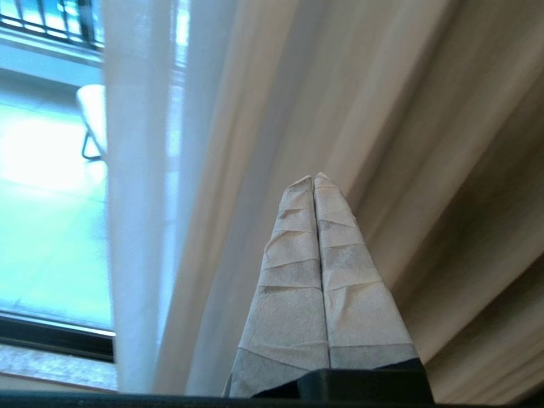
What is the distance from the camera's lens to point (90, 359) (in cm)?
110.0

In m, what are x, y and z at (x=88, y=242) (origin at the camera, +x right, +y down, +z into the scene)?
(-0.673, 0.146, 1.380)

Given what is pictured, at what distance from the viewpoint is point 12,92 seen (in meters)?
1.887

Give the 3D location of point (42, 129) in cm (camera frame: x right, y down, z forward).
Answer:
(-111.7, -36.0, 184.0)

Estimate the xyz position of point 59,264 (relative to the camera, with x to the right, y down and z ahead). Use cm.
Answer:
(-73.2, 21.4, 129.6)

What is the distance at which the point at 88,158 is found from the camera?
1.716 meters

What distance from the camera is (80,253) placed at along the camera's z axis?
1341 millimetres

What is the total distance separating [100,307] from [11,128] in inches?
45.25

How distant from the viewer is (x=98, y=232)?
55.78 inches

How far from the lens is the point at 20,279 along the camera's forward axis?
1.231 meters

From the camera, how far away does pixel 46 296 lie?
120.0 cm

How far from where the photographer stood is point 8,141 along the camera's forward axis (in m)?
1.731

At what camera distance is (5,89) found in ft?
6.173
